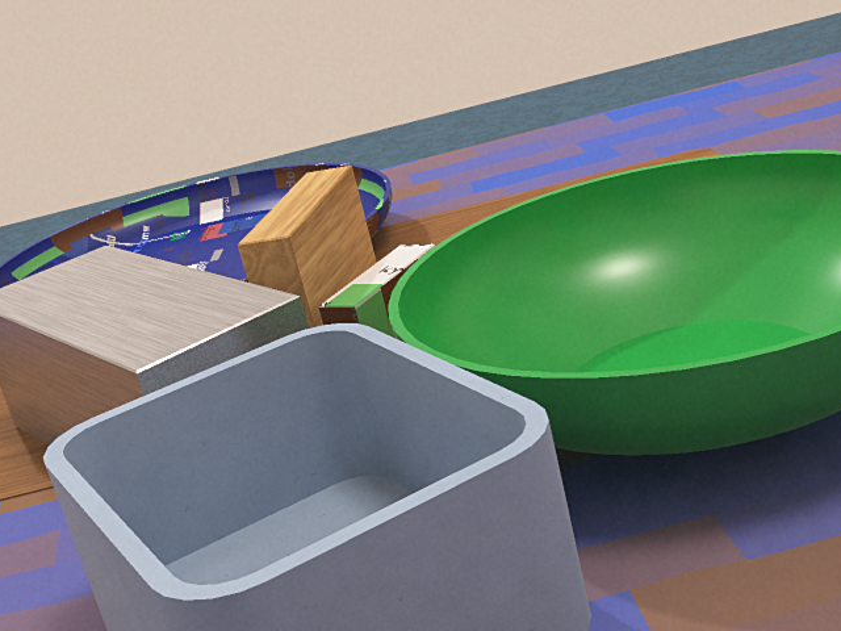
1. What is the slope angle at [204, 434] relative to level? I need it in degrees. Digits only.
90
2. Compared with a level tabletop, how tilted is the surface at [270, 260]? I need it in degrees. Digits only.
90
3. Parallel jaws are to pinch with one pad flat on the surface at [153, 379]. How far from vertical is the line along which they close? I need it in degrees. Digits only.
90
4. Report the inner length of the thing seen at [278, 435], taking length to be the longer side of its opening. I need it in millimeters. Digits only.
151
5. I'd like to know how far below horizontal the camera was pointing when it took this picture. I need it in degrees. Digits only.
21
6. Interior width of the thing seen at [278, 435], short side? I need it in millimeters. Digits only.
119
